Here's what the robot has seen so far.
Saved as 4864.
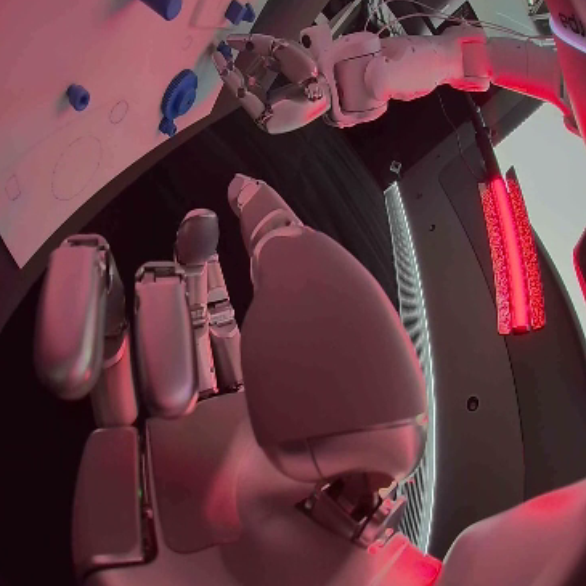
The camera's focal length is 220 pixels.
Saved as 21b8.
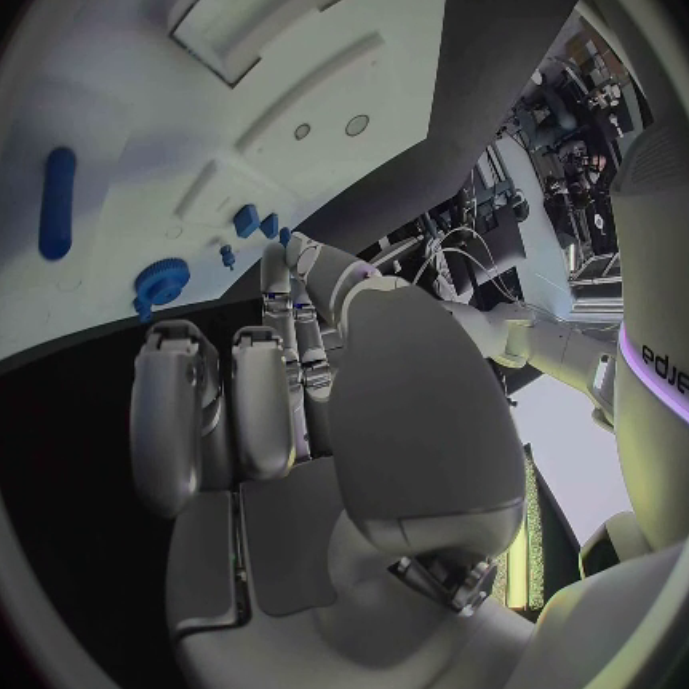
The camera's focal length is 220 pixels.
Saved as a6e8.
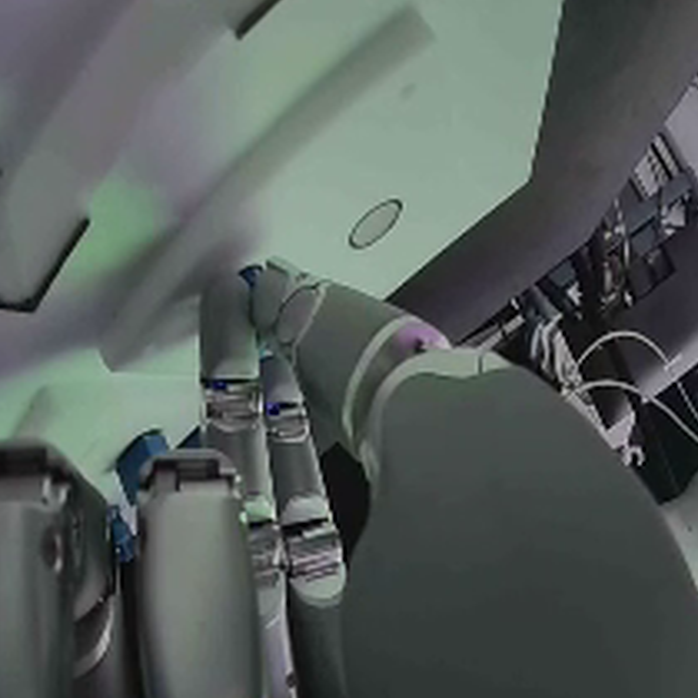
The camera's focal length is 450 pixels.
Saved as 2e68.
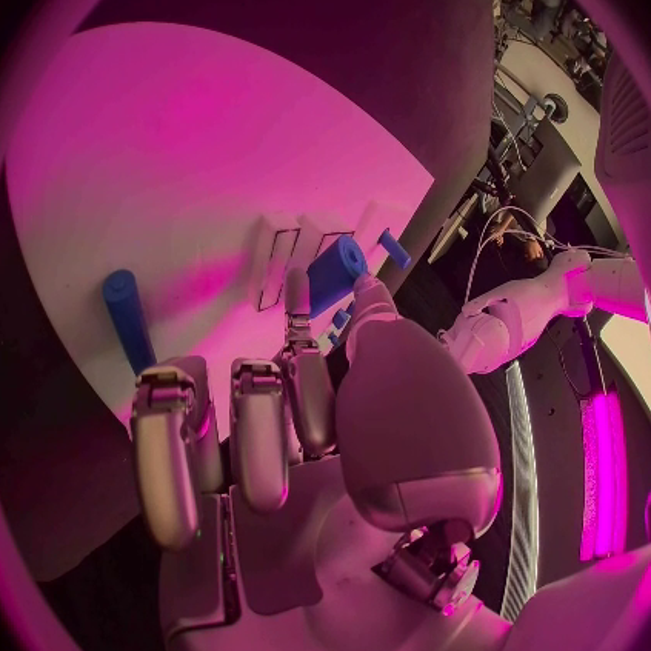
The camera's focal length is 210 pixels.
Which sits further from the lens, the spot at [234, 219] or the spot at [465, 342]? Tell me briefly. The farther one is the spot at [465, 342].
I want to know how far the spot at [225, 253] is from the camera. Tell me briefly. 0.103 meters from the camera.
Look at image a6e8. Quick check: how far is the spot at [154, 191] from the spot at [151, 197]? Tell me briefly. About 0.002 meters, straight-line.
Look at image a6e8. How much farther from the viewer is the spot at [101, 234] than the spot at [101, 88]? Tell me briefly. by 0.035 meters
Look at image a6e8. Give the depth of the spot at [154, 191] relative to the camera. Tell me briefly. It's about 0.091 meters away.
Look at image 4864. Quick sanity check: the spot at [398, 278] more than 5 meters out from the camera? Nope.
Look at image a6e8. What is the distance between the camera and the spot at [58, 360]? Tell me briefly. It's 0.109 meters away.
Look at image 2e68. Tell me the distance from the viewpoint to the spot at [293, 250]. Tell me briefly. It's about 0.125 meters away.
